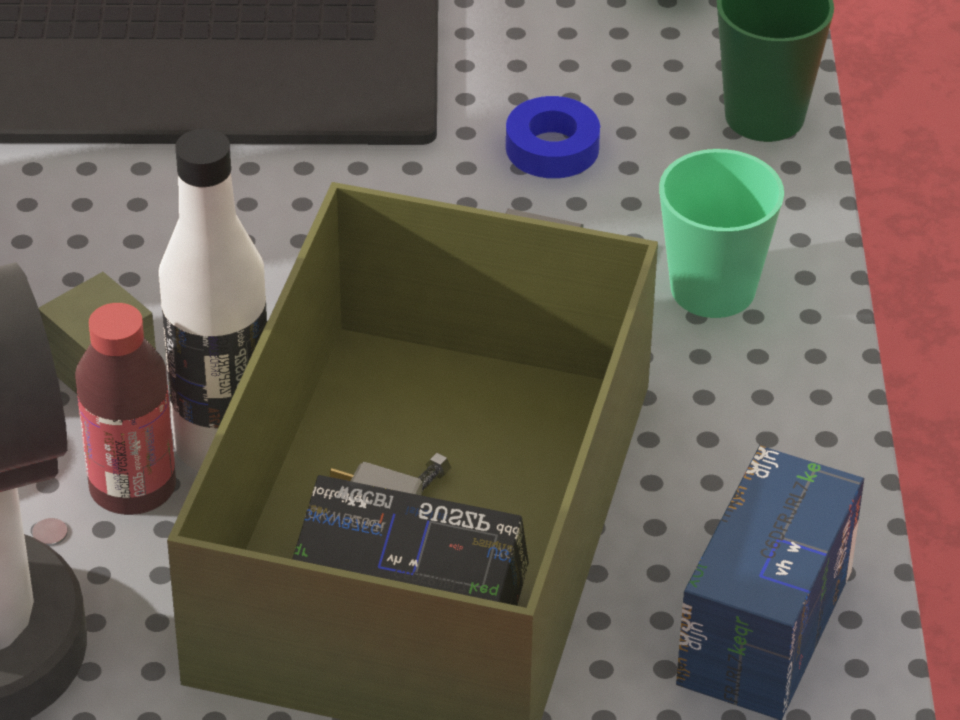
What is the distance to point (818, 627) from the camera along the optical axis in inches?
66.78

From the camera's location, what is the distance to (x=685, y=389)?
185.7cm

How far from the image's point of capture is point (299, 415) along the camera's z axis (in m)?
1.82

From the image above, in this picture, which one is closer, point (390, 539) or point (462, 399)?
point (390, 539)

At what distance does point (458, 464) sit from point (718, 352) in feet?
0.62

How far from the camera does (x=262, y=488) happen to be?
1767mm

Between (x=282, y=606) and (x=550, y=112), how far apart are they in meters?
0.52

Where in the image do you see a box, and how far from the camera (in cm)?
[768, 582], 163.7 cm

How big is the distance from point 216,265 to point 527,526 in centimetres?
24.3

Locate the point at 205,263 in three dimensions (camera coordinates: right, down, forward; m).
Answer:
(-0.154, -0.054, 1.694)

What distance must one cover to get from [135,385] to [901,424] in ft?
3.71

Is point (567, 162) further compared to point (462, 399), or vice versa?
point (567, 162)

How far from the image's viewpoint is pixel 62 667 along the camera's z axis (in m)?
1.66

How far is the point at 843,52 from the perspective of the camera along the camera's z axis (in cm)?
306.7

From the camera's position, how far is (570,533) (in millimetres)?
1646

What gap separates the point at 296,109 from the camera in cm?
202.7

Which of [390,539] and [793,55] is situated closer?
[390,539]

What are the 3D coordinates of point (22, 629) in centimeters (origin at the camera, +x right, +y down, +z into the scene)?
(-25.2, 14.9, 166.7)
